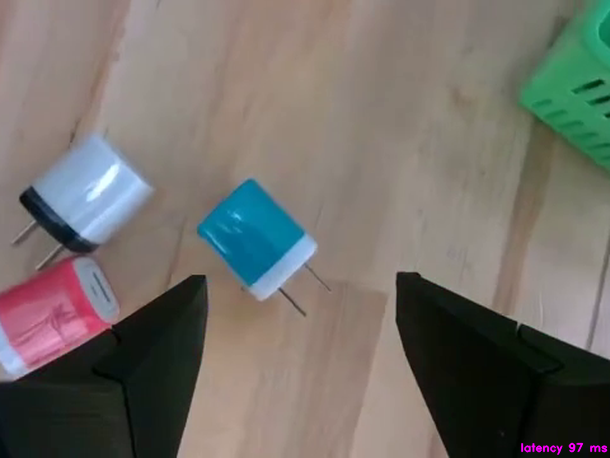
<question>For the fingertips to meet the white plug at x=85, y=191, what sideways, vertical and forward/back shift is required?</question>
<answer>left by 3.0 inches, up by 0.6 inches and forward by 1.7 inches</answer>
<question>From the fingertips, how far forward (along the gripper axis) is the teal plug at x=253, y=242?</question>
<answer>1.4 inches</answer>
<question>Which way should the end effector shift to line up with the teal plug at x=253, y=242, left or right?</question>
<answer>left</answer>
